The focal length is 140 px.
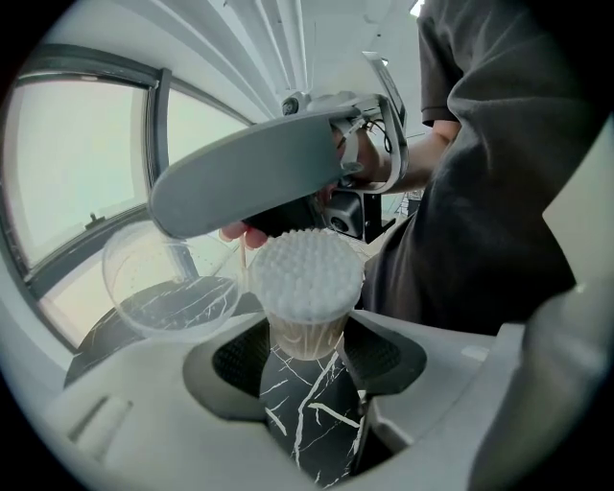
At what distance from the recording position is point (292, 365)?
244mm

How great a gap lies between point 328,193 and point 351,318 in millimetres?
106

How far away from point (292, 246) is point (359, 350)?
67 mm

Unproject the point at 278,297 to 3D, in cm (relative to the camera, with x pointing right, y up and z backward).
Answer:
(-1.0, -2.2, -5.2)

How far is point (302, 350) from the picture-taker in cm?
7.0

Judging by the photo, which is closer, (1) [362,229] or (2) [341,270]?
(2) [341,270]

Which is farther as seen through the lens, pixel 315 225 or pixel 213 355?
pixel 315 225

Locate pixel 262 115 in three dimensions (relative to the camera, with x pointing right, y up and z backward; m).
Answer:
(-0.572, 1.628, -1.490)

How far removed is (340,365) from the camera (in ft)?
0.810

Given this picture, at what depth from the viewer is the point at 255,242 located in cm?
12.0

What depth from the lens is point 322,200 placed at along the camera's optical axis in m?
0.136

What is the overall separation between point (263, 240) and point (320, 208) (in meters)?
0.063

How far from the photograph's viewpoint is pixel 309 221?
0.467 feet

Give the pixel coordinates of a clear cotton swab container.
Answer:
(305, 279)

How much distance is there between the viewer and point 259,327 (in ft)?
0.219

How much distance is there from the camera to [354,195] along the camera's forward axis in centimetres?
11.9

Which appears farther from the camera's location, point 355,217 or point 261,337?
point 355,217
